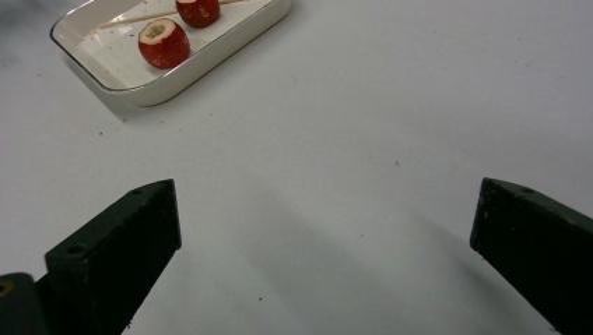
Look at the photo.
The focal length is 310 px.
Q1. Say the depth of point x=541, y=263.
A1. 6.4 cm

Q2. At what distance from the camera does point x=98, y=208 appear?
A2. 14.5 cm

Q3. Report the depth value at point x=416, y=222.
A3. 11.5 cm

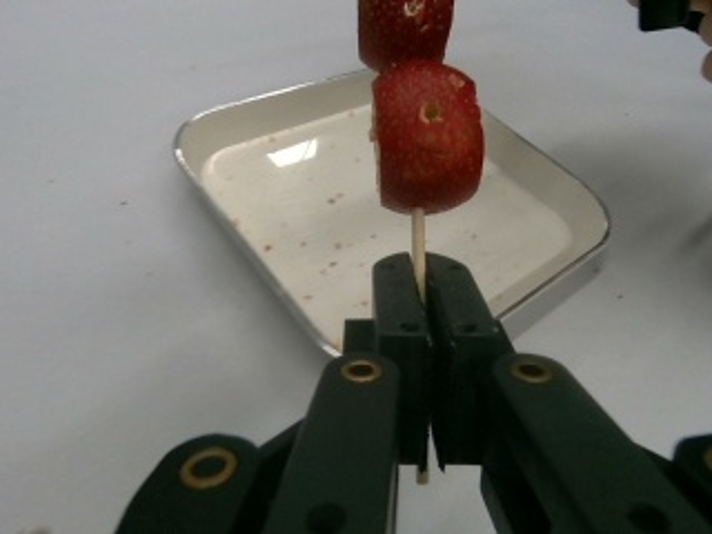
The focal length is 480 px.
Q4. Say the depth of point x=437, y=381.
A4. 8.1 cm

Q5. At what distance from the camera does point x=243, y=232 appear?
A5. 19.4 cm

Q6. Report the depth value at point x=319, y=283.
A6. 18.3 cm

